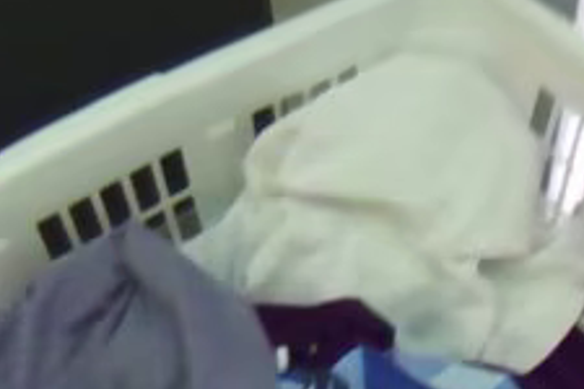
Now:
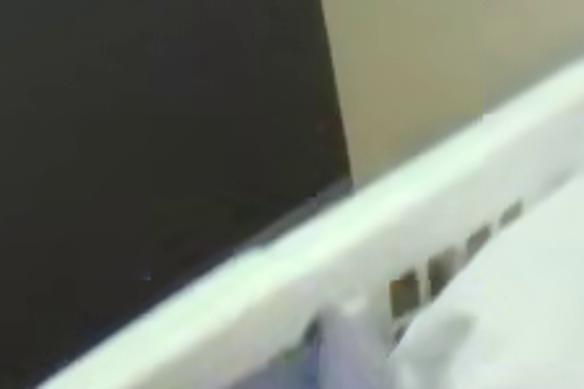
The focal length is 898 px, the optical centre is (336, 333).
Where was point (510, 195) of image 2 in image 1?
[346, 61]
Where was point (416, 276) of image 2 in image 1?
[272, 111]
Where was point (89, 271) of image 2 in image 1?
hidden
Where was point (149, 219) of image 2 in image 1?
hidden
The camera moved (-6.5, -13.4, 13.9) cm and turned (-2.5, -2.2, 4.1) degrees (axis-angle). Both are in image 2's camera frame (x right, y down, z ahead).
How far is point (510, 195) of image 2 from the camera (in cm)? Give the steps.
Same point in image 1: (346, 61)
Lens distortion: too large to triangulate
Depth by eye ≈ 40.3 cm
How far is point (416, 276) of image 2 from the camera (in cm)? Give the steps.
Same point in image 1: (272, 111)
Lens distortion: too large to triangulate
Depth by eye ≈ 39.6 cm
